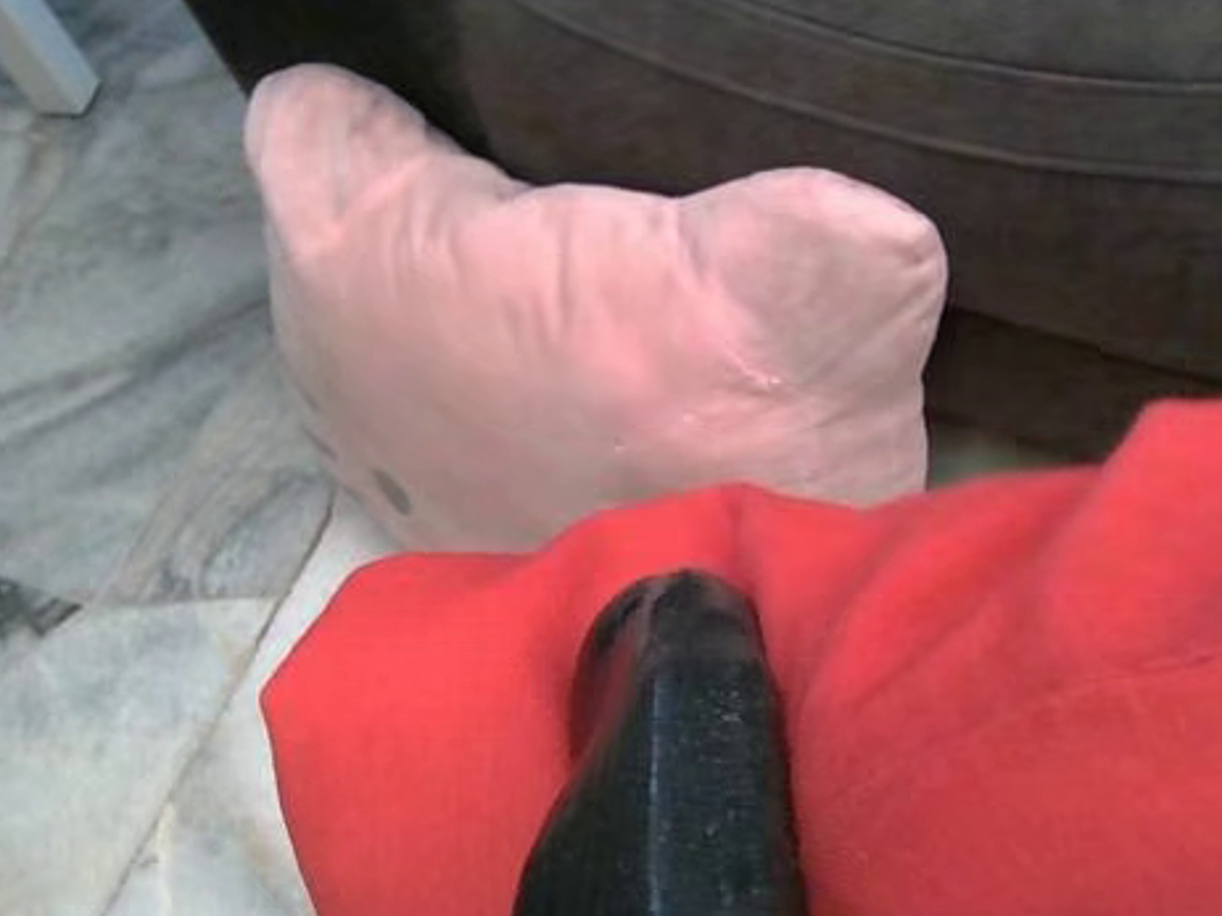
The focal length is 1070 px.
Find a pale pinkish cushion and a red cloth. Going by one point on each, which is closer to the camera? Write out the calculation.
Pale pinkish cushion: at (547, 355), depth ≈ 53.6 cm
Red cloth: at (1157, 729), depth ≈ 5.7 cm
Compare the depths: 5.7 < 53.6
Answer: red cloth
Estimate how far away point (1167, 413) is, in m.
0.08
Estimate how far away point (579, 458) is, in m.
0.57
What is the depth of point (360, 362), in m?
0.59
